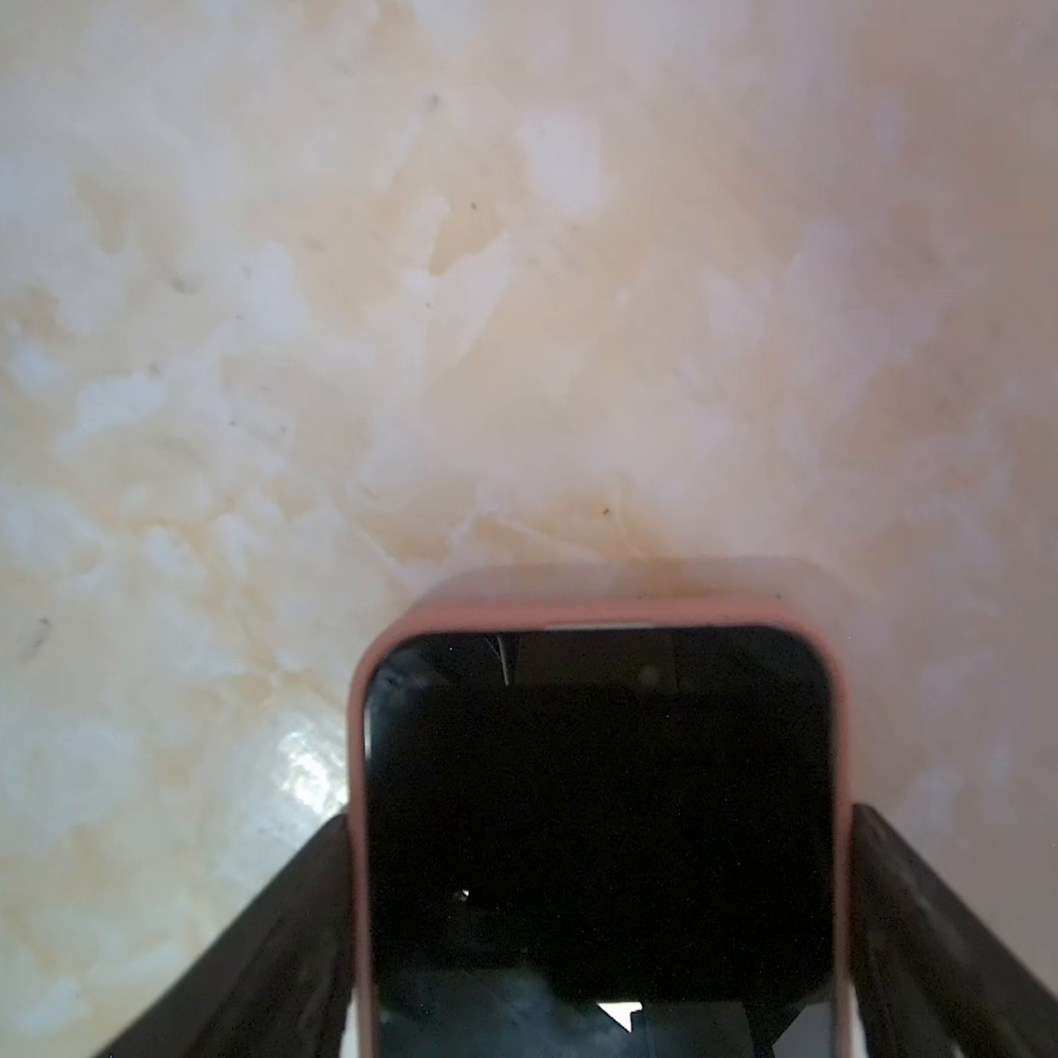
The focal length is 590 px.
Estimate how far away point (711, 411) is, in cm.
9.8
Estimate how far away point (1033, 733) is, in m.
0.102
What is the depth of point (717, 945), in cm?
8.4
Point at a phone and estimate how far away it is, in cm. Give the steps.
Location: (599, 791)
Endpoints: (350, 828), (847, 828)
Size in the image = 847 - 350 = 497 px
Physical size ≈ 7.1 cm
Distance = focal length × physical size / size in the image = 590 × 7.1 / 497 = 8.4 cm
